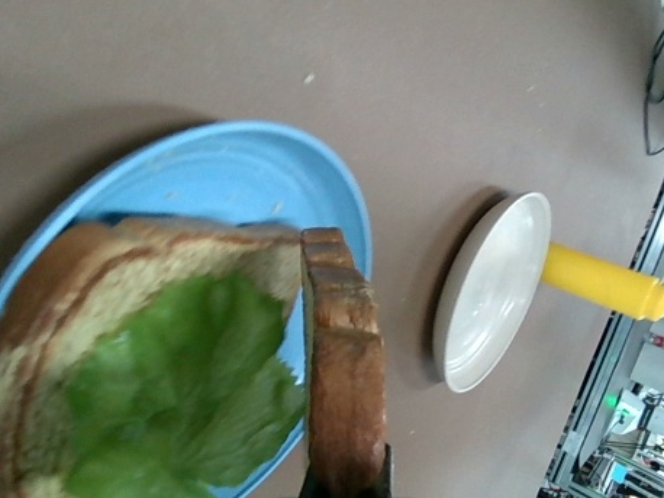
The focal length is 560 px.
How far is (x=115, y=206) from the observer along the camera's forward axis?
20.8 centimetres

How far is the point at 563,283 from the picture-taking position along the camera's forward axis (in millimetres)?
583

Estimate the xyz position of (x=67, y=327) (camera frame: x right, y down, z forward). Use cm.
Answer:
(-8.2, 2.5, 18.2)

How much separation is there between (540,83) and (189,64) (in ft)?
1.196

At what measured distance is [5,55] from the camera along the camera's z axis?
0.178 metres

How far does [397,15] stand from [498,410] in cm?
60.1

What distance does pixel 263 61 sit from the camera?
0.252 metres

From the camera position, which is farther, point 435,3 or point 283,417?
point 435,3

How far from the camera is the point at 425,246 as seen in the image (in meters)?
0.427

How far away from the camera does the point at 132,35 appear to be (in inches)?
8.06

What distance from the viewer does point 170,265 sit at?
20.7cm

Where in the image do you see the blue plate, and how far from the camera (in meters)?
[231, 157], 0.239 meters

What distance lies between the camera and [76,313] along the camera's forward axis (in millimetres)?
183

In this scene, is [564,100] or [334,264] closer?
[334,264]

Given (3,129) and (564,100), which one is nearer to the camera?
(3,129)

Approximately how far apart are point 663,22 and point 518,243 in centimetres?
46.6

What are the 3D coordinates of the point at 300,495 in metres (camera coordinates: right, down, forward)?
(-0.007, 0.058, 0.131)

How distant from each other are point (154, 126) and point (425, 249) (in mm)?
253

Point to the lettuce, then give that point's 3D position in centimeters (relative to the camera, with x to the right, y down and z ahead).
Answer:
(179, 401), at (-5.8, 5.9, 22.1)
